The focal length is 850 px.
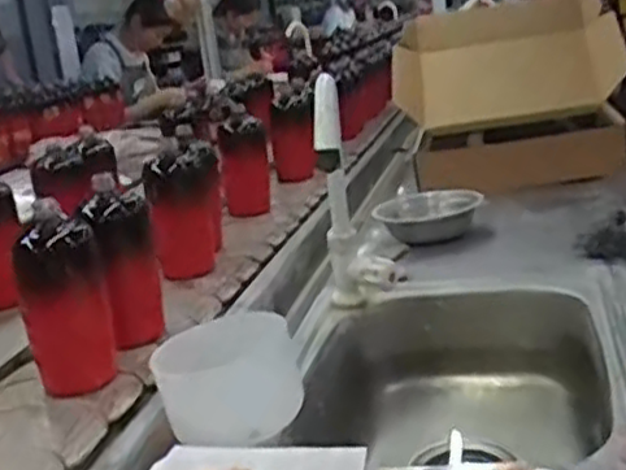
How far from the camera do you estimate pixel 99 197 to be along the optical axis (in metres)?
0.946

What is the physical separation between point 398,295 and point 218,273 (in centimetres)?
26.2

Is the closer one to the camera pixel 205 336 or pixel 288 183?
pixel 205 336

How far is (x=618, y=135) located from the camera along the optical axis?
5.195ft

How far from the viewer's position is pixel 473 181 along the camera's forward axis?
1.829 metres

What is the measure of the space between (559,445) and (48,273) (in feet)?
1.864

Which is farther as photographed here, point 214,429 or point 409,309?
point 409,309

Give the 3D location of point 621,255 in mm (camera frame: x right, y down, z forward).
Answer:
(395, 26, 1100)

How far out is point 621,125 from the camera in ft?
5.245

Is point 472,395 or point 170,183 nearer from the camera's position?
point 472,395

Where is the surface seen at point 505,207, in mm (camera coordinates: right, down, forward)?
(330, -48, 1463)

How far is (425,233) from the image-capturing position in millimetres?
1299

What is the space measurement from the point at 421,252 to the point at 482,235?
0.095m

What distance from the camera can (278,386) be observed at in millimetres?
765

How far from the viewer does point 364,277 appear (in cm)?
104.6

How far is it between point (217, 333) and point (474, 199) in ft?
2.357

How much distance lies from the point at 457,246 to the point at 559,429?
1.353 ft

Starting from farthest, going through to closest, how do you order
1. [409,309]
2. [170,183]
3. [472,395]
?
1. [170,183]
2. [409,309]
3. [472,395]

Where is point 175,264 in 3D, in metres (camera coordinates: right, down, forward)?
(-0.197, 0.042, 1.220)

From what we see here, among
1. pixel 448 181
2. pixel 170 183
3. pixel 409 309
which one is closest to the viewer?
pixel 409 309

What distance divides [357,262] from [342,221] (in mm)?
54

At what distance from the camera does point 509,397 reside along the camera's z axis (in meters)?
0.960

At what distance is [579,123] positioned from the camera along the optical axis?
1.635m
